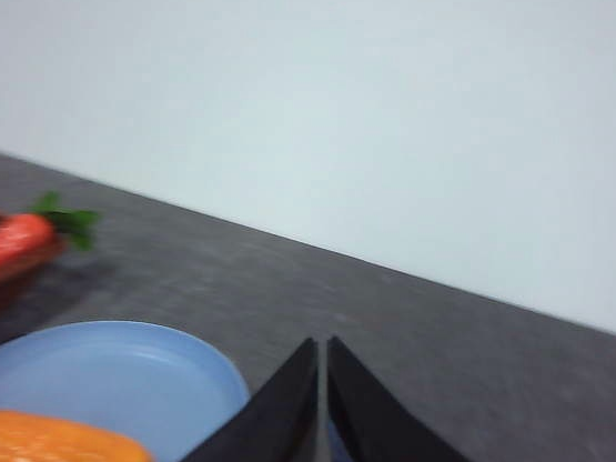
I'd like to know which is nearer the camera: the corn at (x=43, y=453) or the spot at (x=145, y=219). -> The corn at (x=43, y=453)
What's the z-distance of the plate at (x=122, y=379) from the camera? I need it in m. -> ~0.405 m
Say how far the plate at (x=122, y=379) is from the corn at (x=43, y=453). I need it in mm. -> ~121 mm
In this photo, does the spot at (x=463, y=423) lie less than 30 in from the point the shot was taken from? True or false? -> True
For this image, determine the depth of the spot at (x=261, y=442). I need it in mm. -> ~76 mm
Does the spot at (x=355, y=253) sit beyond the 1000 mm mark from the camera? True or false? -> False
